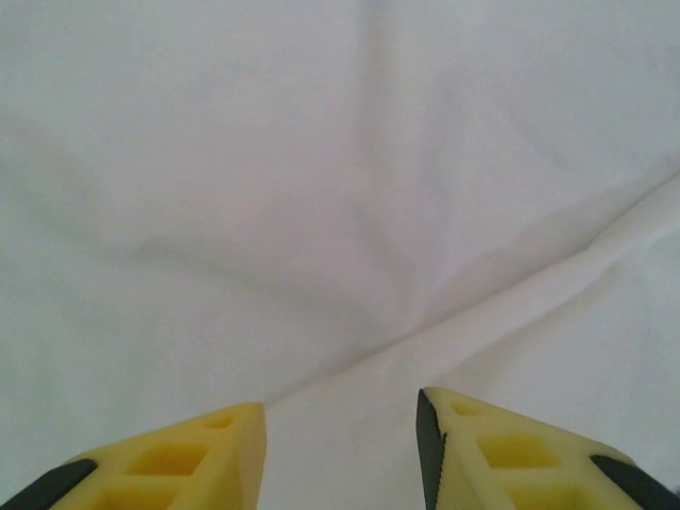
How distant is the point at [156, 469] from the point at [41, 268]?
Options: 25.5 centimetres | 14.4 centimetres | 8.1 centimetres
14.4 centimetres
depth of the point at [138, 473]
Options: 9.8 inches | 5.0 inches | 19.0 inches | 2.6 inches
2.6 inches
